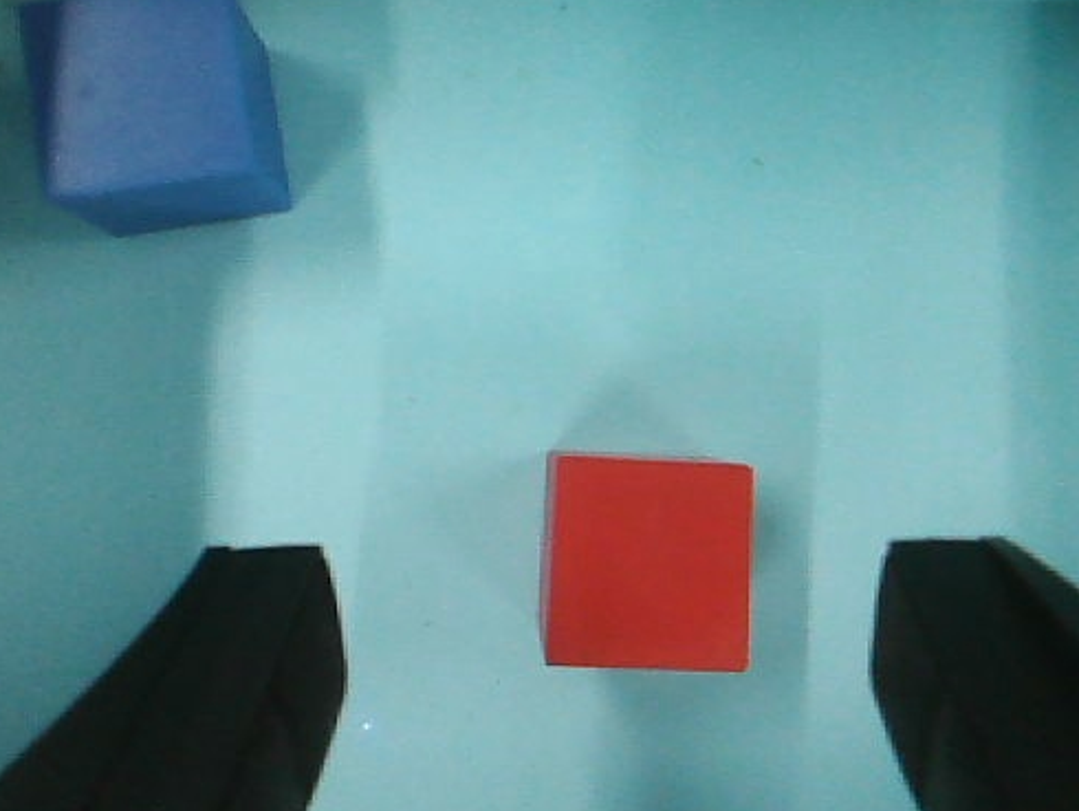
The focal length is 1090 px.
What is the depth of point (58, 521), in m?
0.216
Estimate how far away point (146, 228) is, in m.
0.215
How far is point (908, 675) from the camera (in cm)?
10.4
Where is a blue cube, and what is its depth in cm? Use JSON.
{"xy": [155, 104], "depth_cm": 19.4}
